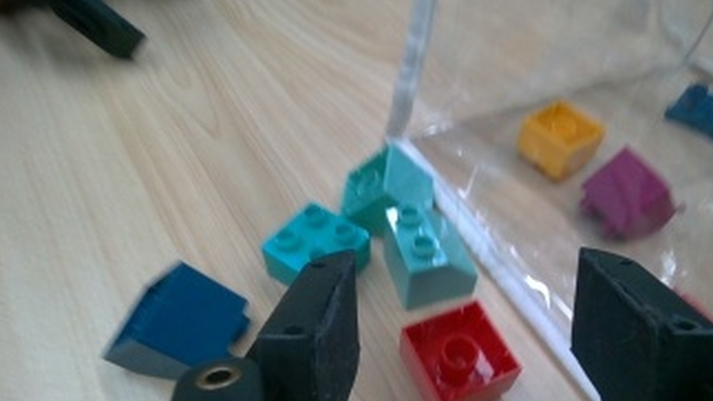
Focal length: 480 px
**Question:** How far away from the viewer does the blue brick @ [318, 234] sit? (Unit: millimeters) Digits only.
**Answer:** 195

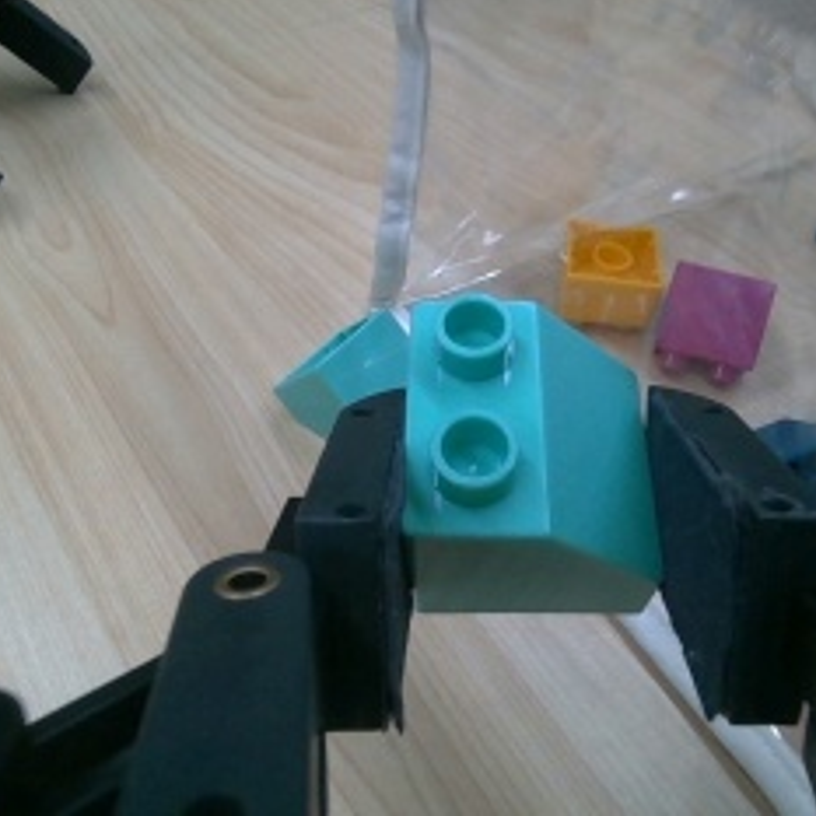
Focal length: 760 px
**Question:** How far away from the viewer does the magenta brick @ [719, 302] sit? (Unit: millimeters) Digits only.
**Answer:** 242

